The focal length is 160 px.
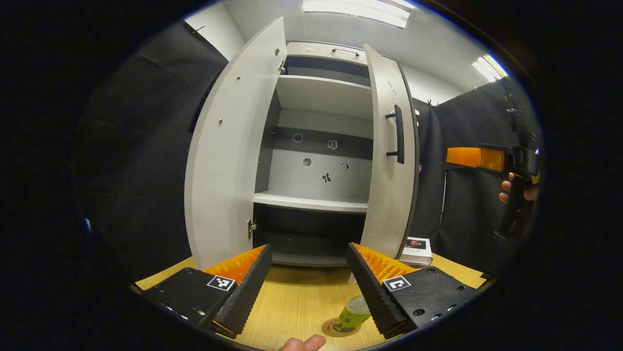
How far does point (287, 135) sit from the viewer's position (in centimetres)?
64.2

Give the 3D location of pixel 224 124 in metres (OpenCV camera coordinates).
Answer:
(-0.125, -0.084, 0.179)

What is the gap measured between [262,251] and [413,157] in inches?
19.49

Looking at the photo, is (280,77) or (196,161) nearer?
(196,161)

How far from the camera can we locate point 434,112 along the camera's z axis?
39.37 inches

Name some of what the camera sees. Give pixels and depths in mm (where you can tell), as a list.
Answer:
- table (297, 297)
- green bottle (353, 314)
- grey cabinet (319, 175): 670 mm
- cabinet shelves (311, 202): 413 mm
- round coaster (336, 329)

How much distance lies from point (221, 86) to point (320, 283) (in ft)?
2.073

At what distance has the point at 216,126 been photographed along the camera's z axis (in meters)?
0.159

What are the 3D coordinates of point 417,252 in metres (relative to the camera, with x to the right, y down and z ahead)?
(0.423, 0.347, 0.474)

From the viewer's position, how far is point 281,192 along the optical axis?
2.165 feet

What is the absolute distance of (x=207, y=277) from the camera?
6.1 cm

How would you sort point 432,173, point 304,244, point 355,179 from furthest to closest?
point 432,173
point 355,179
point 304,244

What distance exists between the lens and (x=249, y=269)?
9.0 cm

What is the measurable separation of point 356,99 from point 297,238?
2.117 ft

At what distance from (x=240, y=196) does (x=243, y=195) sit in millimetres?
20

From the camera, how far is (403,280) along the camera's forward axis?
0.064 metres

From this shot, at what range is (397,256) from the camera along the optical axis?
16.74 inches

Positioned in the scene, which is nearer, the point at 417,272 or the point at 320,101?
the point at 417,272
